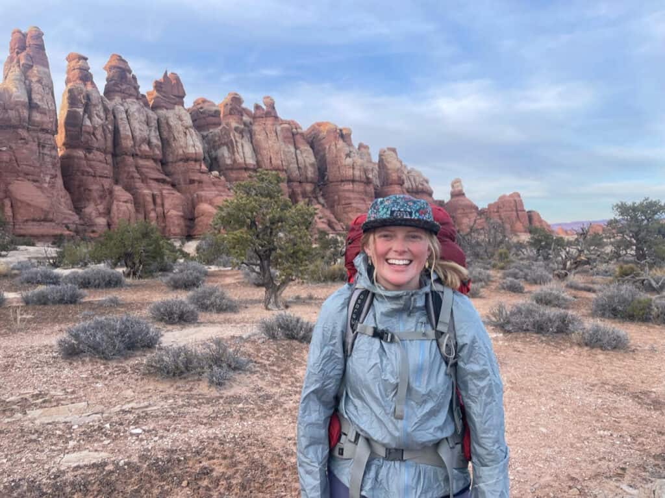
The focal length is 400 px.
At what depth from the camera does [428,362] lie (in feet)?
4.92

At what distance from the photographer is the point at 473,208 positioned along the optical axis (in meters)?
75.1

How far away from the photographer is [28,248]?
28.3m

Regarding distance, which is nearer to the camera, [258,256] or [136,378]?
[136,378]

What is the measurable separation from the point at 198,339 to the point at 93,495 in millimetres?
3822

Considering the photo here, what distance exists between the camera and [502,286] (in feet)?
45.5

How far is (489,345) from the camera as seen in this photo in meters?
1.54

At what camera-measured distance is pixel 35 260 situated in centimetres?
2195

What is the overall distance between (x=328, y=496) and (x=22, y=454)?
2762 mm

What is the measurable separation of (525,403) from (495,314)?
13.1ft

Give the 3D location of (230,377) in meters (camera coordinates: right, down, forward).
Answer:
(-1.21, 1.52, 4.76)

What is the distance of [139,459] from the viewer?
121 inches

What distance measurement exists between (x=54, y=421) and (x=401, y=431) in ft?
11.7

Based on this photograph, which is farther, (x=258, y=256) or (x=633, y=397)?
(x=258, y=256)

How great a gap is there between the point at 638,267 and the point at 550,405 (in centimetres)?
1571

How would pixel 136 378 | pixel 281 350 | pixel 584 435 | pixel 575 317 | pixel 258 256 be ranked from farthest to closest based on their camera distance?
1. pixel 258 256
2. pixel 575 317
3. pixel 281 350
4. pixel 136 378
5. pixel 584 435

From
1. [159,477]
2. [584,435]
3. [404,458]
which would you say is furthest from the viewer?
[584,435]

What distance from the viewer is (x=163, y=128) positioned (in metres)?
48.6

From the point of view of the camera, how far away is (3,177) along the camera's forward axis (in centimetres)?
3519

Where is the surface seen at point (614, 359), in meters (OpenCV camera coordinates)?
(4.34, 1.70, 6.21)

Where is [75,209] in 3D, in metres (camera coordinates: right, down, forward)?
(-25.39, -3.92, 39.88)

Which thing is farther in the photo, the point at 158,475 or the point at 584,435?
the point at 584,435

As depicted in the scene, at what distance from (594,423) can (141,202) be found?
4505 centimetres
